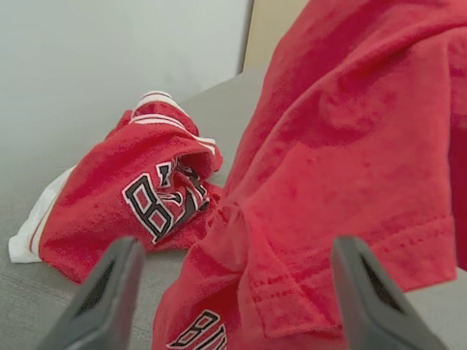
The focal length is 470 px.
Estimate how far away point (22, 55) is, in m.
0.743
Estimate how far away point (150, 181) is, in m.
0.363
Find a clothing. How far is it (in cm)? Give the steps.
Pixel: (136, 191)
Edge pixels: (62, 272), (203, 136)
Apparent size = √((203 - 62)² + (272 - 136)²) = 196 px
Real size ≈ 16.1 cm
Depth = focal length × real size / apparent size = 470 × 16.1 / 196 = 38.6 cm
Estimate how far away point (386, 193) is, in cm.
15.6
